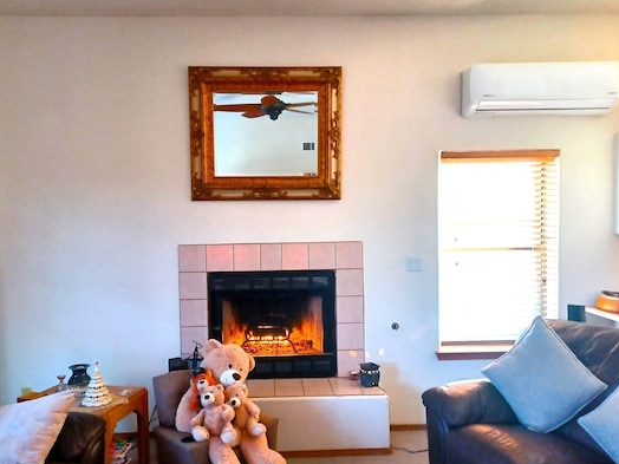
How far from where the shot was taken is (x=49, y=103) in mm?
3086

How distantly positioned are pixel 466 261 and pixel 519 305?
494 millimetres

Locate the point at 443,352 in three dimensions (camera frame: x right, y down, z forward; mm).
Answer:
(916, 828, 3315)

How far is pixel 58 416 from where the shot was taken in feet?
6.61

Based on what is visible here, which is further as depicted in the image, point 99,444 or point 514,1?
point 514,1

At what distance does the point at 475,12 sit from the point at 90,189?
2813 mm

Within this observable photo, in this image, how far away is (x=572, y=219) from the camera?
3398mm

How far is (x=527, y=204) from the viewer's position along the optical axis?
137 inches

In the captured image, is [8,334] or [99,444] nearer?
[99,444]

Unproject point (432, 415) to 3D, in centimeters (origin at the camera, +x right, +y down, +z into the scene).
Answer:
(63, 94, 246)

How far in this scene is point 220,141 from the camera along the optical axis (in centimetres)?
317

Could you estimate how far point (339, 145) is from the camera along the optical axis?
10.6ft

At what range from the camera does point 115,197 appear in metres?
3.14

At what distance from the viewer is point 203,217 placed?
126 inches

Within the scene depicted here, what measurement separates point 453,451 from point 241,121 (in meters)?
2.30

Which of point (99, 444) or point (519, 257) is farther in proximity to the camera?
point (519, 257)

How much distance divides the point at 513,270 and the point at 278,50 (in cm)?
225

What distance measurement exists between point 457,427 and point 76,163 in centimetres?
279

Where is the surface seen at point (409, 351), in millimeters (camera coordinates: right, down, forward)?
(686, 825, 3323)

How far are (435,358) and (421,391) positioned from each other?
251mm

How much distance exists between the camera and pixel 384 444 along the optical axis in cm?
295
